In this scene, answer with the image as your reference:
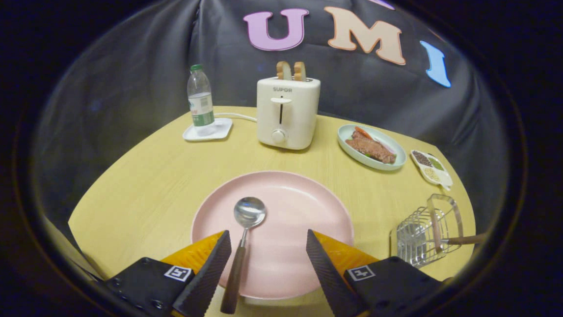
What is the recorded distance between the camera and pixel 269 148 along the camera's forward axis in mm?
385

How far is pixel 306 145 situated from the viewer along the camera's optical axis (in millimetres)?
363

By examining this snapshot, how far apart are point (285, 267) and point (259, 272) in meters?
0.033

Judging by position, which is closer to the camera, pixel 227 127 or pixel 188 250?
pixel 188 250

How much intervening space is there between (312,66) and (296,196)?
573 mm

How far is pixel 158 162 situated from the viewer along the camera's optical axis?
1.059ft

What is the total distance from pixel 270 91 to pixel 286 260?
1.070ft

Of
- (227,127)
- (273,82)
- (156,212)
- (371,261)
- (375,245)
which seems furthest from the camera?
(227,127)

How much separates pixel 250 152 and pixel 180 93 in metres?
0.662

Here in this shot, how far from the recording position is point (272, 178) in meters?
0.266

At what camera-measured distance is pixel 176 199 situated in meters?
0.239

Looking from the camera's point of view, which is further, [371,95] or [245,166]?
[371,95]

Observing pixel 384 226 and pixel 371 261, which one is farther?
pixel 384 226

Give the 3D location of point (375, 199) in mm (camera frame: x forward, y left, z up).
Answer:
(259, -180, -85)

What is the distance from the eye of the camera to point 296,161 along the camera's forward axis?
347mm

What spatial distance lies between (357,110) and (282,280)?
0.687m

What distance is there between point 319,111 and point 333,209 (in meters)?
0.550

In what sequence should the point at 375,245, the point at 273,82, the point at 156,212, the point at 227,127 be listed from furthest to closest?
the point at 227,127 → the point at 273,82 → the point at 156,212 → the point at 375,245

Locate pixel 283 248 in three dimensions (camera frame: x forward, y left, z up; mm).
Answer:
(178, -5, -133)

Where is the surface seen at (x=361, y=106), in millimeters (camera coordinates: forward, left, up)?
(580, -330, 251)

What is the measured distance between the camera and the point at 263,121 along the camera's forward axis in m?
0.346

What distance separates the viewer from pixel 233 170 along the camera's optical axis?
0.314 meters

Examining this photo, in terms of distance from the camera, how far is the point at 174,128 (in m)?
0.482
